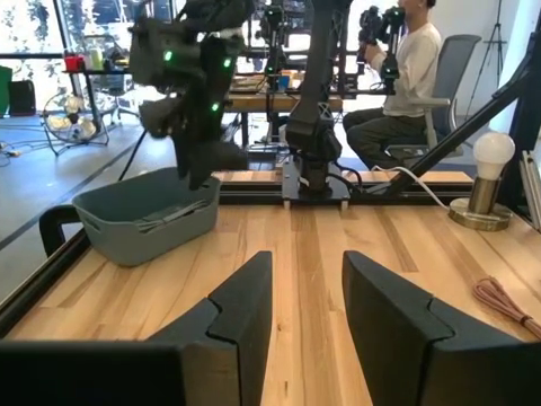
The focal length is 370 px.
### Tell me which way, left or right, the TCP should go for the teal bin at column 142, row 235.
left

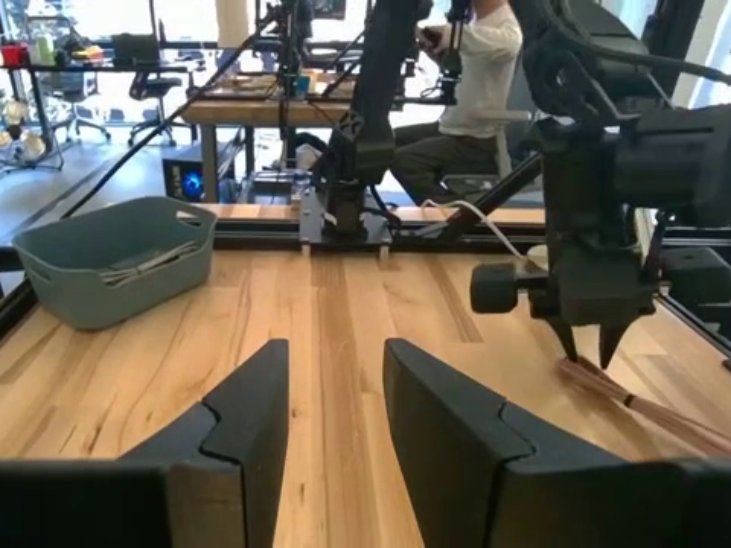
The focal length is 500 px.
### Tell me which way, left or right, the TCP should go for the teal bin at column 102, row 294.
left

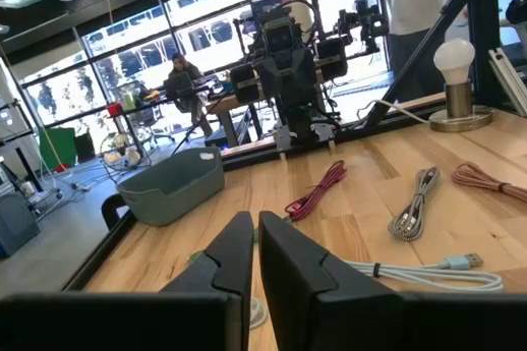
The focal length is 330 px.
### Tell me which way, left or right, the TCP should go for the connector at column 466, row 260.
right

